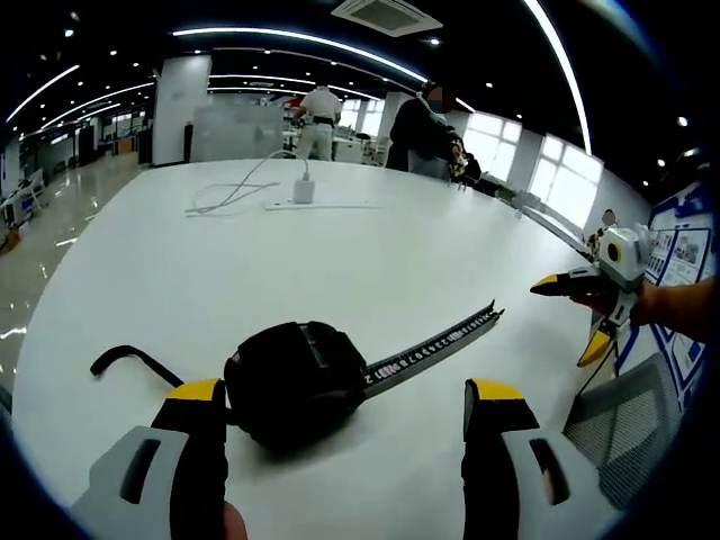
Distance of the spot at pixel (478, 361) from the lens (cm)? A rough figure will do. 23 cm
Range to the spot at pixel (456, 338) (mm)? 242 mm
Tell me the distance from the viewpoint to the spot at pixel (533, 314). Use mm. 335 mm
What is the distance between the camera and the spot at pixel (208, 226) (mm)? 350 mm
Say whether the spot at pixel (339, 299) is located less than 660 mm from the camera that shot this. yes
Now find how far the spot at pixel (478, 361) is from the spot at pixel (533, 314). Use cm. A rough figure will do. 21 cm
